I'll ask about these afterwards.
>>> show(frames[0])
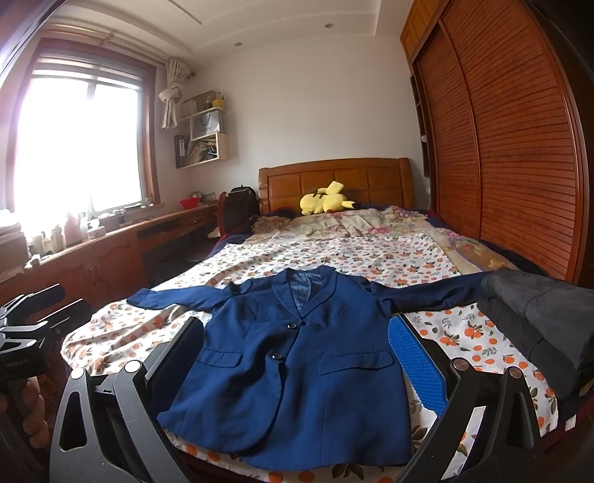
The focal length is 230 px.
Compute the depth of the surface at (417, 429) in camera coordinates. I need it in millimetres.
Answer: Roughly 204 mm.
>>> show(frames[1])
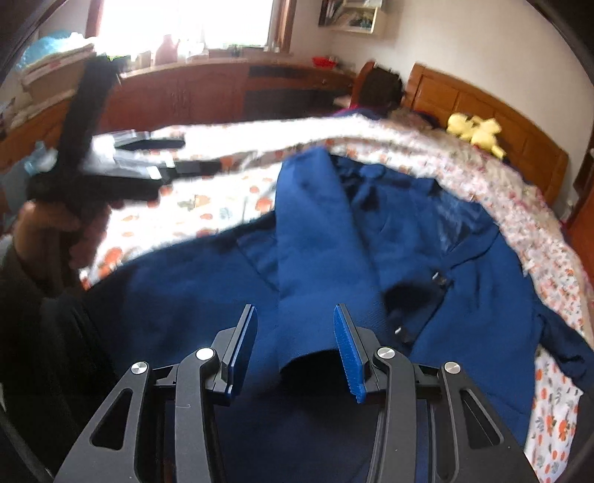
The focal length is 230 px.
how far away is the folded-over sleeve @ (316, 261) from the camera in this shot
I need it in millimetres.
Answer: Roughly 203 mm.
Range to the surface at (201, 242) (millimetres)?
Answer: Roughly 235 mm.
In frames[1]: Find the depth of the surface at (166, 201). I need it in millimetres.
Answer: Roughly 300 mm.
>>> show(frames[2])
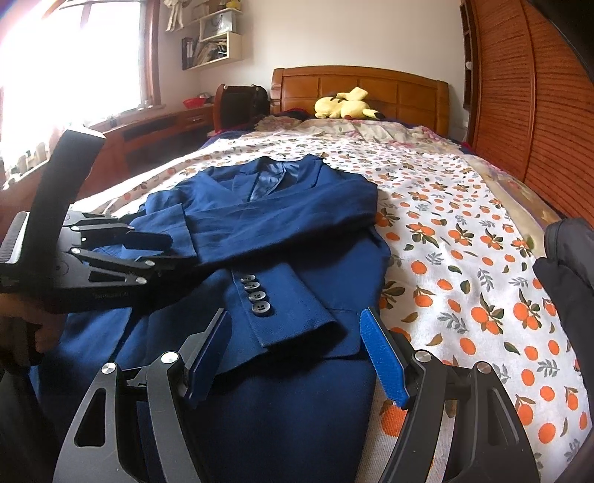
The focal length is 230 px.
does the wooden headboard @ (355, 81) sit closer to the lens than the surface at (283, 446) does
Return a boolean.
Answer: False
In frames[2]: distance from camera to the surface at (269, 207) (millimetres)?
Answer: Roughly 329 mm.
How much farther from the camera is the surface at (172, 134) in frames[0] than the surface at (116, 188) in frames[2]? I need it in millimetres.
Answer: 1397 mm.
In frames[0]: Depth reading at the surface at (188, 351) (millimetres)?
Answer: Roughly 86 mm.
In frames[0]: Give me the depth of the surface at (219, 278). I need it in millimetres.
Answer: Roughly 853 mm.
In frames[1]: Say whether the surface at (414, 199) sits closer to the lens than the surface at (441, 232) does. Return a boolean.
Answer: False
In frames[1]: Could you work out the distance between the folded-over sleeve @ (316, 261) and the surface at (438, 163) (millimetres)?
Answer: Roughly 785 mm.
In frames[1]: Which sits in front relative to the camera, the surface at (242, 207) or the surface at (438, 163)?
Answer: The surface at (242, 207).
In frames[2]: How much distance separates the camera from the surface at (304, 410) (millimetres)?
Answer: Roughly 107 mm.
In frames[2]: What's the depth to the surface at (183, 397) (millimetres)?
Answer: Roughly 57 mm.
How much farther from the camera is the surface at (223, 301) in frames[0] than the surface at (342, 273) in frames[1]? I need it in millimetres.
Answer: 460 mm.
